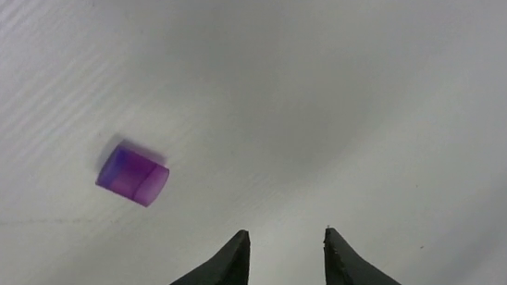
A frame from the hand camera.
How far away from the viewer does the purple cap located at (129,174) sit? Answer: 0.195 m
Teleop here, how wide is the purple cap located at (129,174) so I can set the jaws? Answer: 0.031 m
